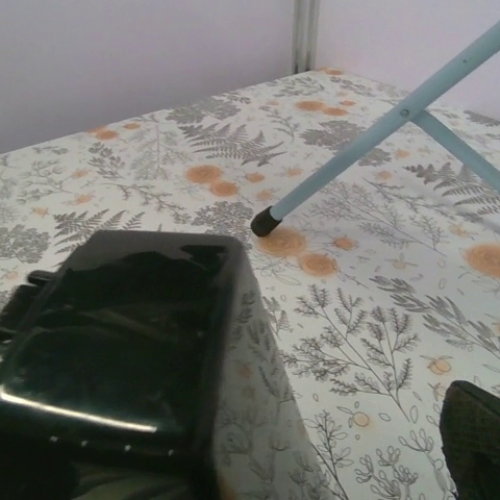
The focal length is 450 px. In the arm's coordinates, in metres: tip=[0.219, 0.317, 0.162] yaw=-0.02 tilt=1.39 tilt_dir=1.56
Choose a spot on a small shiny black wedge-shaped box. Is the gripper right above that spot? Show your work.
Small shiny black wedge-shaped box: at (139, 408)
Where the gripper would land: (222, 413)
Offset right in the image: about -0.007 m
Offset up in the image: about -0.027 m
Image right, in the arm's axes = (cos(yaw), sin(yaw)) = (cos(-0.02), sin(-0.02)) = (1.000, -0.020)
Image up, in the arm's axes = (-sin(yaw), cos(yaw)) = (0.020, 1.000)
Move = offset right * image right + offset up * image up = -0.007 * (1.000, -0.020) + (-0.027) * (0.020, 1.000) = (-0.008, -0.027) m
Goal = tip + move = (0.219, 0.317) + (-0.008, -0.027) = (0.211, 0.290) m
Distance to move = sqrt((-0.008)^2 + (-0.027)^2) = 0.028 m
Lined up (within 0.02 m)? 0.028 >= 0.02, so no
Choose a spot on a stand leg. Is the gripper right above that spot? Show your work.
Stand leg: at (476, 57)
Where the gripper would land: (222, 413)
Offset right in the image: about 0.144 m
Offset up in the image: about 0.216 m
Image right, in the arm's axes = (cos(yaw), sin(yaw)) = (cos(-0.02), sin(-0.02)) = (1.000, -0.020)
Image up, in the arm's axes = (-sin(yaw), cos(yaw)) = (0.020, 1.000)
Move = offset right * image right + offset up * image up = 0.144 * (1.000, -0.020) + 0.216 * (0.020, 1.000) = (0.148, 0.213) m
Goal = tip + move = (0.219, 0.317) + (0.148, 0.213) = (0.367, 0.530) m
Distance to move = sqrt(0.148^2 + 0.213^2) = 0.259 m
Lined up (within 0.02 m)? 0.259 >= 0.02, so no
